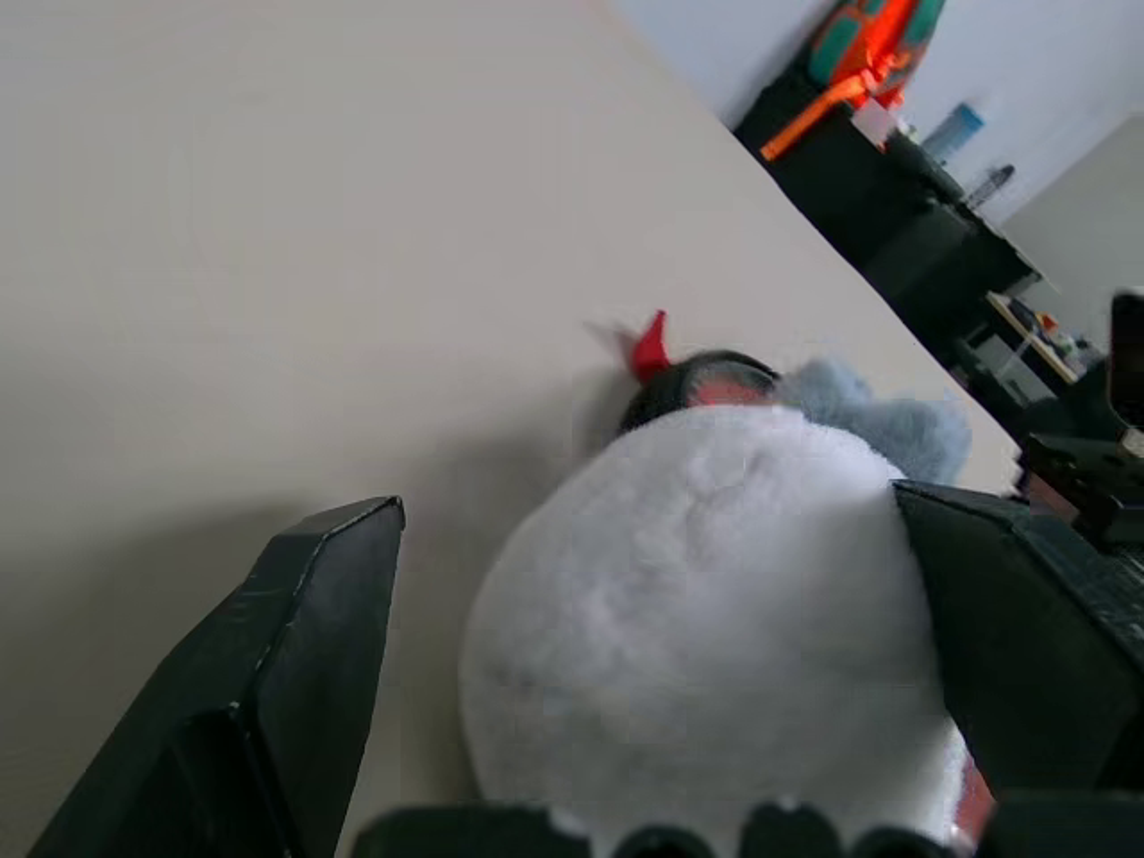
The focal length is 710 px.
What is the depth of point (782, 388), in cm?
15.0
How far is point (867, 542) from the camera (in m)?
0.09
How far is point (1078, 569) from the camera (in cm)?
6.8
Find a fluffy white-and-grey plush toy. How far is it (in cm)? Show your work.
Pixel: (698, 642)
Endpoints: (463, 653), (928, 615)
Span in the image = sqrt((928 - 463)^2 + (653 - 615)^2) = 467 px
Real span ≈ 6.0 cm
Distance = focal length * real span / span in the image = 710 * 6.0 / 467 = 9.1 cm
